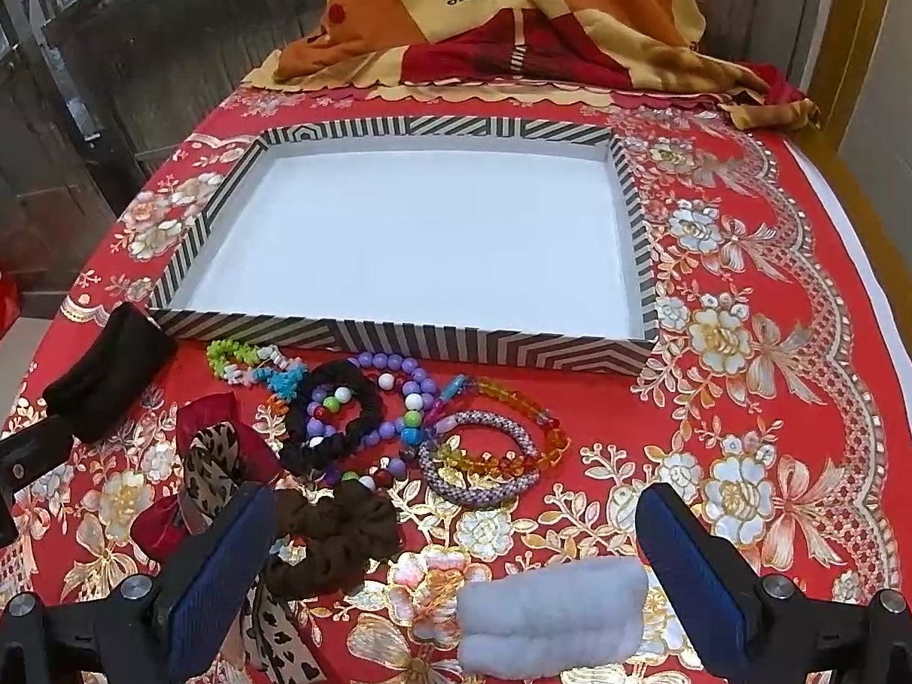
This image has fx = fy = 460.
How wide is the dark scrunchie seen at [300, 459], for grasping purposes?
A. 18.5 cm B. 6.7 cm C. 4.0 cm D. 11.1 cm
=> B
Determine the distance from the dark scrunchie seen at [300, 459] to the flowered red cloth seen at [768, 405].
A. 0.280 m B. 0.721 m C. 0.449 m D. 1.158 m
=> A
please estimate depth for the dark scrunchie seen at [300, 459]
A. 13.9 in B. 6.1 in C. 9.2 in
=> C
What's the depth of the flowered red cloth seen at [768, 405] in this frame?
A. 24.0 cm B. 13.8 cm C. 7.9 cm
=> A
